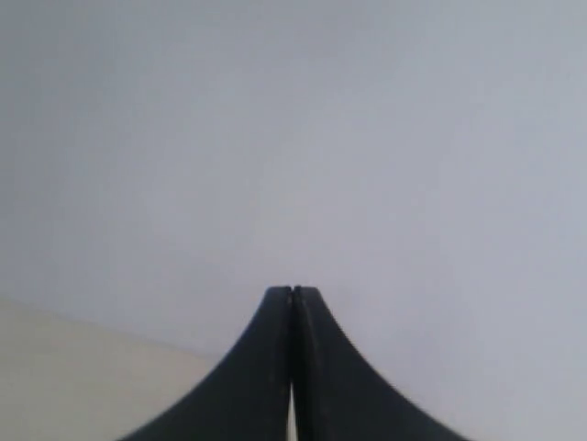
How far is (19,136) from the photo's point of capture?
24.39 inches

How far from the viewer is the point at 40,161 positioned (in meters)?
0.629

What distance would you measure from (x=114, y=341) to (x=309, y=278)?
0.990 ft

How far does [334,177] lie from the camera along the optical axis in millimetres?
682

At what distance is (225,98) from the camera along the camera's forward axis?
2.111 feet

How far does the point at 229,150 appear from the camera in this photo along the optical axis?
0.657m

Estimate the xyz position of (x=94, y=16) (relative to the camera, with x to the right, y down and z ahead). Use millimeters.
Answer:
(-262, -242, 604)

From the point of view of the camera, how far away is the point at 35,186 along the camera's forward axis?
2.077 ft

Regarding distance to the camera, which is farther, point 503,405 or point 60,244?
point 503,405

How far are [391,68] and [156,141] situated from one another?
0.353 meters

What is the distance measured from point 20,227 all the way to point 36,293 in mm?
99

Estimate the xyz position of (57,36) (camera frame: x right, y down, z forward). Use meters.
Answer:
(-0.310, -0.216, 0.603)

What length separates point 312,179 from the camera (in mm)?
679

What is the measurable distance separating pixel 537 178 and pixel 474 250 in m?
0.148

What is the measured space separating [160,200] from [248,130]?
0.163 meters

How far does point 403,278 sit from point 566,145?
0.325 metres

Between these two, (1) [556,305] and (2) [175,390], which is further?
(1) [556,305]

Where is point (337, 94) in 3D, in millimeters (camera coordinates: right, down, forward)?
(67, -154, 658)

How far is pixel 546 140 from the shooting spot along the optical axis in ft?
2.305

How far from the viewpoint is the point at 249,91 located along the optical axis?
645 mm
